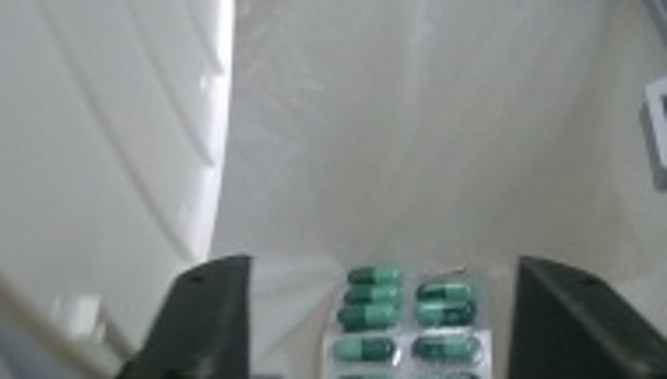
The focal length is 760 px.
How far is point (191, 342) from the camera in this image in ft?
0.266

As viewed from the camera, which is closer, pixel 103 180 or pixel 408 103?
pixel 103 180

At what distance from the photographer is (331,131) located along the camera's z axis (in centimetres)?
27.7

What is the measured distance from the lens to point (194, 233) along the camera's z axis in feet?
0.650

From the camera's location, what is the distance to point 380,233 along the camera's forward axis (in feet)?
0.960

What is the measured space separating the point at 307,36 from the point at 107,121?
12.3 centimetres

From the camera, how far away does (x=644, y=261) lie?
0.243 m

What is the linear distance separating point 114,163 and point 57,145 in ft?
0.086

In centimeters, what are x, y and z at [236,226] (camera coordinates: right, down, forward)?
(-3.6, 1.4, 28.2)

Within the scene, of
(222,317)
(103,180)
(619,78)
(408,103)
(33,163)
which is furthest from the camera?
(408,103)

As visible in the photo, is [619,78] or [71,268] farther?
[619,78]

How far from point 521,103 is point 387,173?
5.3 centimetres

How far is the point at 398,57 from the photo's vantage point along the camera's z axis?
26.6 cm

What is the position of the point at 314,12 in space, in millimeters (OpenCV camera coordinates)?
(-7, -58, 257)

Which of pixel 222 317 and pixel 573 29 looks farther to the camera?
pixel 573 29

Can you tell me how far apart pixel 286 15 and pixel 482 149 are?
0.083 m

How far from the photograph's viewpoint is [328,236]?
292mm

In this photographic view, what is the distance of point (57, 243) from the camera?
122 millimetres

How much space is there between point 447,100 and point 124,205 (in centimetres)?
14.6

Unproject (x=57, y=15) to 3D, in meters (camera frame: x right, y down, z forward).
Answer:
(-0.046, -0.029, 0.130)

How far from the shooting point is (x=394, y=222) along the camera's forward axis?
291mm

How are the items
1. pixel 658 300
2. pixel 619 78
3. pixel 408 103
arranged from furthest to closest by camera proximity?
1. pixel 408 103
2. pixel 619 78
3. pixel 658 300

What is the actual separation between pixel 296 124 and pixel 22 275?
17.4 centimetres
